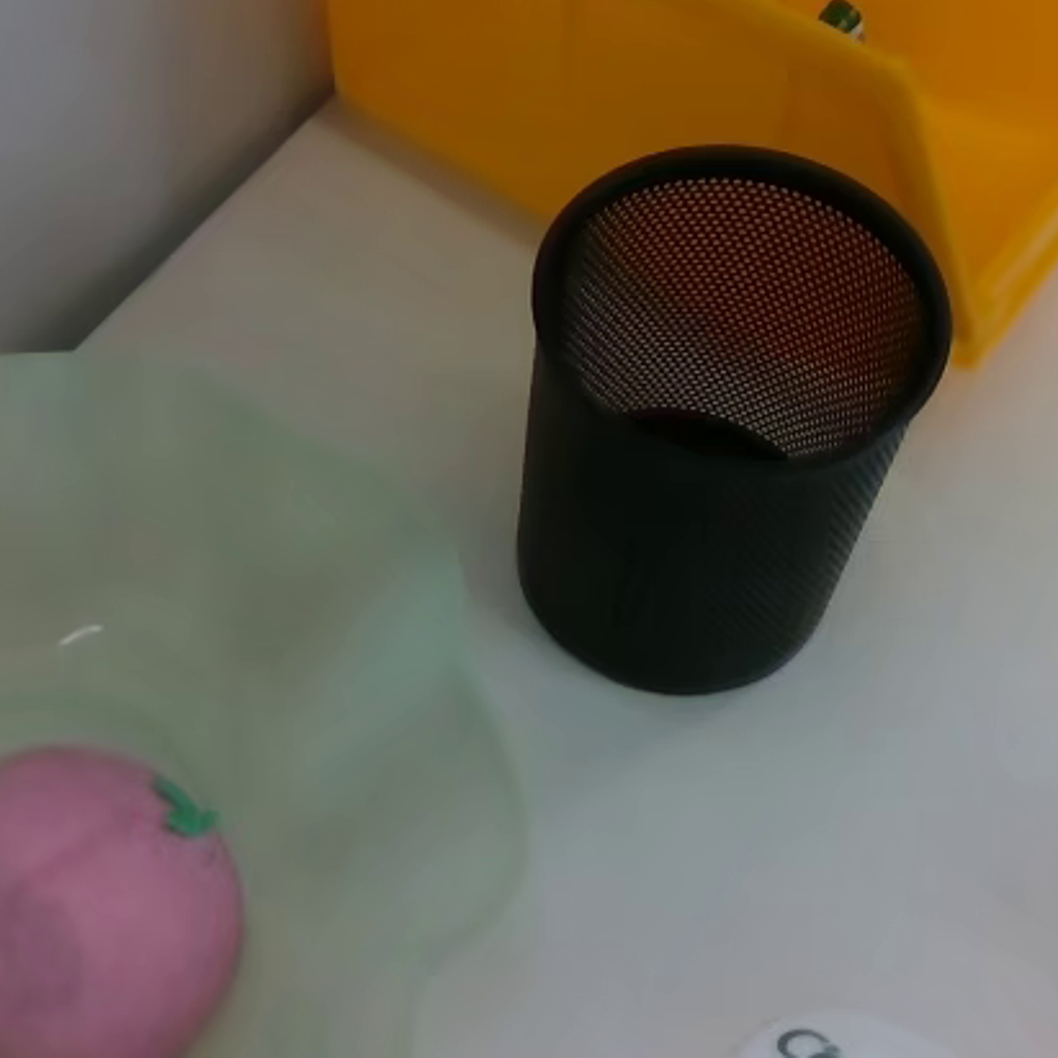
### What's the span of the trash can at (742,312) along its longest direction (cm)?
~12.6 cm

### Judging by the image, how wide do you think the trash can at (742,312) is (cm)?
~7.7 cm

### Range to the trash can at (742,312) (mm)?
~369 mm

